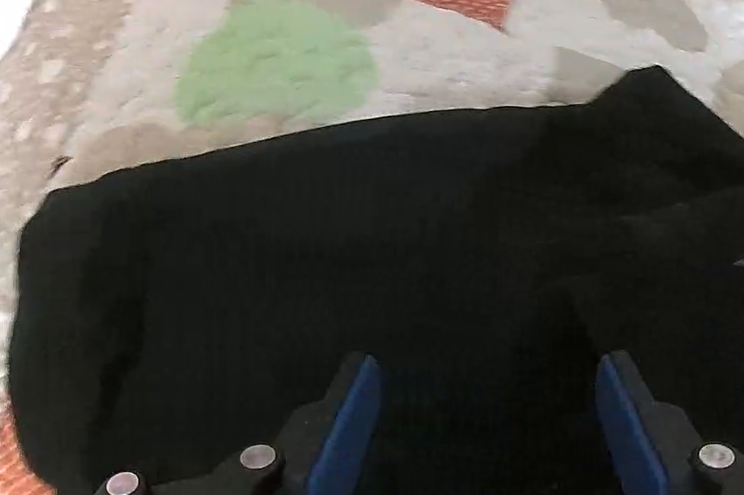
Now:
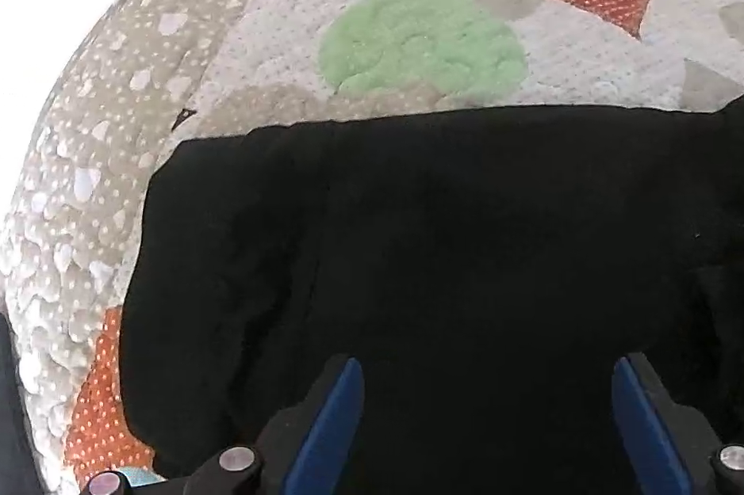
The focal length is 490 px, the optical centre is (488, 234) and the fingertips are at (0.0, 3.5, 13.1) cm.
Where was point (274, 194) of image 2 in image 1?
[109, 240]
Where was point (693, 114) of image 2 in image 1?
[561, 107]
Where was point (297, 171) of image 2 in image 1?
[129, 215]
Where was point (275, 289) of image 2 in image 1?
[127, 331]
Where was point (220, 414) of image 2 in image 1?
[88, 456]
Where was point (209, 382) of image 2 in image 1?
[81, 424]
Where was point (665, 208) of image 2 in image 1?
[521, 213]
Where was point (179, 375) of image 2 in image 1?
[58, 416]
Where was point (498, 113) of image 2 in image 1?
[336, 131]
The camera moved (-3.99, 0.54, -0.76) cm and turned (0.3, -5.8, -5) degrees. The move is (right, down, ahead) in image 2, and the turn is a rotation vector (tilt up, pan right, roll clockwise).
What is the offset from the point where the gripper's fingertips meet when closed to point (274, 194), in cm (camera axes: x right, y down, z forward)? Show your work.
In image 1: (109, 240)
Lens distortion: too large to triangulate
Depth by eye ~ 15.2 cm
Right of the camera ~ -7.1 cm
Down from the camera ~ -1.3 cm
From the fingertips = (right, down, depth) - fingertips = (-7.1, -1.3, 15.2) - (0.0, 3.5, 13.1) = (-7.1, -4.8, 2.1) cm
Is that point where the fingertips would close? no
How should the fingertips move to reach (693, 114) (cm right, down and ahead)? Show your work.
In image 1: (561, 107)
Lens distortion: too large to triangulate
Depth by eye ~ 20.6 cm
Right of the camera ~ 9.4 cm
Down from the camera ~ -5.5 cm
From the fingertips = (right, down, depth) - fingertips = (9.4, -5.5, 20.6) - (0.0, 3.5, 13.1) = (9.4, -9.0, 7.5) cm
Is that point where the fingertips would close? no
